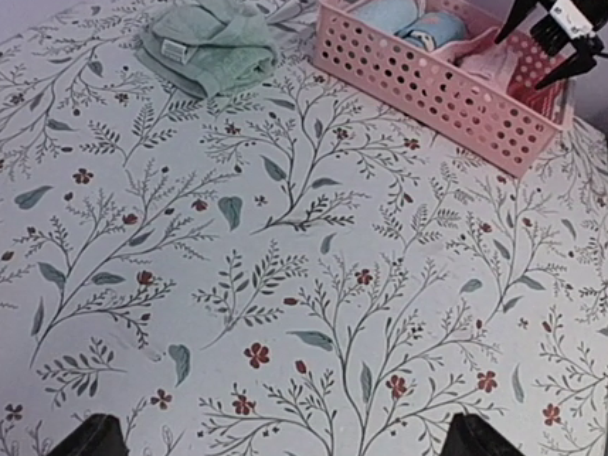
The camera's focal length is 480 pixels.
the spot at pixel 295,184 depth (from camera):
0.406 metres
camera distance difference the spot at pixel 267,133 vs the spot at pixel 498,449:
0.360 metres
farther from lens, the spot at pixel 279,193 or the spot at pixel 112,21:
The spot at pixel 112,21
